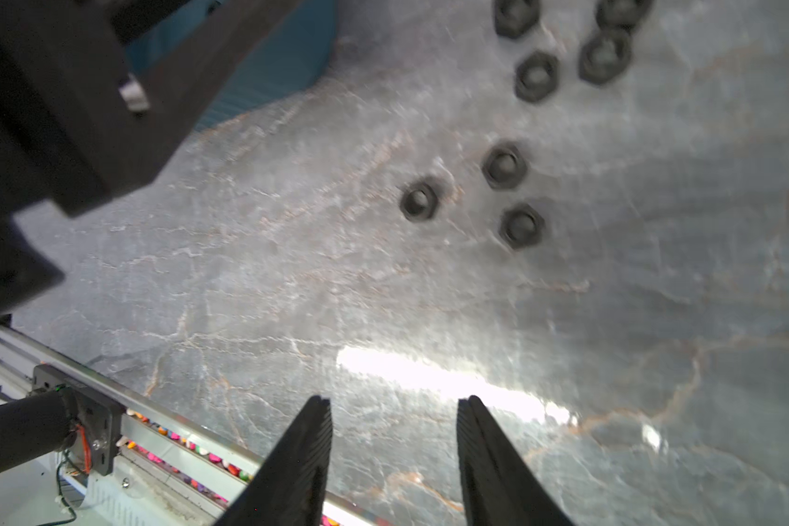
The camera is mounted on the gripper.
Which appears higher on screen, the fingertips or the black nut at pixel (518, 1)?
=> The black nut at pixel (518, 1).
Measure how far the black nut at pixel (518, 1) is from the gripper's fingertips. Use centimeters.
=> Approx. 19.9 centimeters.
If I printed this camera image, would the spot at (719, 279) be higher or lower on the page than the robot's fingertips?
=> Higher.
